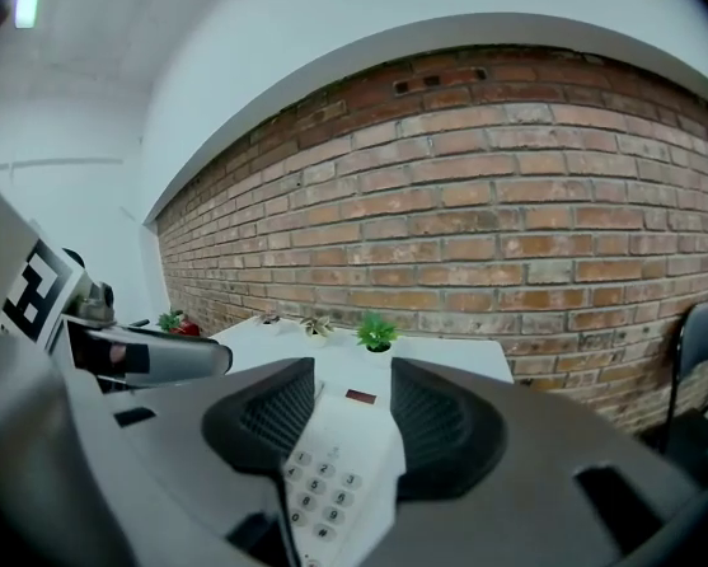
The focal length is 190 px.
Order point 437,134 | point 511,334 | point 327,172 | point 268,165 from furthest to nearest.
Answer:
point 268,165, point 327,172, point 511,334, point 437,134

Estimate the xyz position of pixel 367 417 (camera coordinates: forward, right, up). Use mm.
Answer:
(199, 16, -154)

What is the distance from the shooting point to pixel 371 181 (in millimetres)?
415

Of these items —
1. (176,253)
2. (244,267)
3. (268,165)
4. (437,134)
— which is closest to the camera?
(437,134)

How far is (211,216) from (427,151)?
3.085ft

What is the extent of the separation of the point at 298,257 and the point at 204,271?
74.2 centimetres

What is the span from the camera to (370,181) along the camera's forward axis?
41.6 centimetres

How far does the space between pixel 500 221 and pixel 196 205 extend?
4.249 feet

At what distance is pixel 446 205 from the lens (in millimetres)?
361

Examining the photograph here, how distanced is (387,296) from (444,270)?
15.0 centimetres

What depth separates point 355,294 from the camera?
1.675ft

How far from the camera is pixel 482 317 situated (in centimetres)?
38.5

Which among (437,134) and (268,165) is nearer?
(437,134)

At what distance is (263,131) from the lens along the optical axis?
51.1 centimetres

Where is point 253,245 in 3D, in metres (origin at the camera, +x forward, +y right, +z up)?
(0.652, -0.371, 0.134)

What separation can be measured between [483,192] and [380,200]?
0.23m

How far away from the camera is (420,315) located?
17.65 inches

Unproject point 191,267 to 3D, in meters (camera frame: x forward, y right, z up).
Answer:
(0.998, -1.028, 0.081)

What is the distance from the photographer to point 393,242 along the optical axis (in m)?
0.43

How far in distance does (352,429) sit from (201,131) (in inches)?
37.06

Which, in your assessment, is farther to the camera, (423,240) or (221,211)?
(221,211)

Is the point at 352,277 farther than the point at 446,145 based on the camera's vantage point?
Yes

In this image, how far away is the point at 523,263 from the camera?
32.3 centimetres
